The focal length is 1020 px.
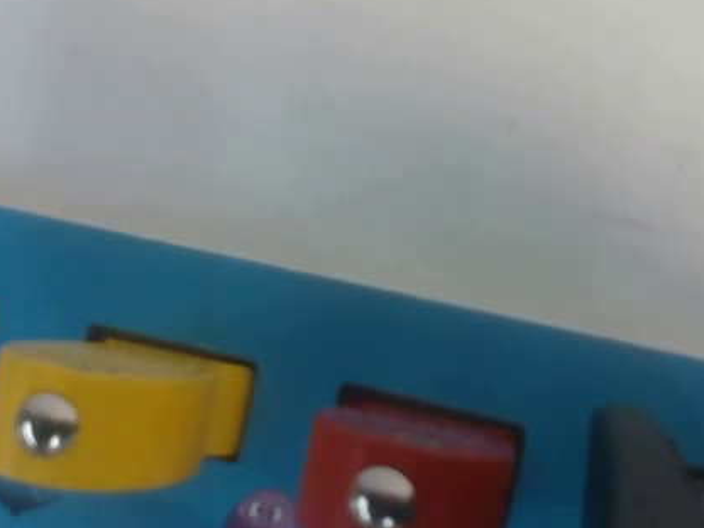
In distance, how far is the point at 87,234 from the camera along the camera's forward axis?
0.494 ft

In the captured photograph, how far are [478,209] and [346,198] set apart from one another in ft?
0.063

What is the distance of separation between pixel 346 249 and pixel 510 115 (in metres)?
0.030

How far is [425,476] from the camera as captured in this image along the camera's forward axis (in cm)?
10.5

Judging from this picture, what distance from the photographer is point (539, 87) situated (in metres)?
0.143

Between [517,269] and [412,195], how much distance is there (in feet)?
0.060

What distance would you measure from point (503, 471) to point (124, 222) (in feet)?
0.240

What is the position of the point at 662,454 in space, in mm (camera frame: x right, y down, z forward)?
(30, 18, 98)

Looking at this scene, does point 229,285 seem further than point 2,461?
Yes

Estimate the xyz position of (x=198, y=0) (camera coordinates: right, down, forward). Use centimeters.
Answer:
(-2.3, -3.9, 15.4)

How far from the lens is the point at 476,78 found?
0.475ft

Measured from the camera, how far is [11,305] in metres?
0.153

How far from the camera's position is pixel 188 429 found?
121mm

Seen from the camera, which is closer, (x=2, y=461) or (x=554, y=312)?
(x=2, y=461)

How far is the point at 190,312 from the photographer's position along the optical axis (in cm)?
14.7

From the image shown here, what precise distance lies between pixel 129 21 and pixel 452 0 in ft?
0.161

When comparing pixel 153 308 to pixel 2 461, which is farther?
pixel 153 308

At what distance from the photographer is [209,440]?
0.141 meters

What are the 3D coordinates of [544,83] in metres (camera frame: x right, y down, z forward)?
(0.027, -0.025, 0.143)

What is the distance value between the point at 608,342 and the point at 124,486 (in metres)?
0.064

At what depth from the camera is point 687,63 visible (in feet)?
0.454
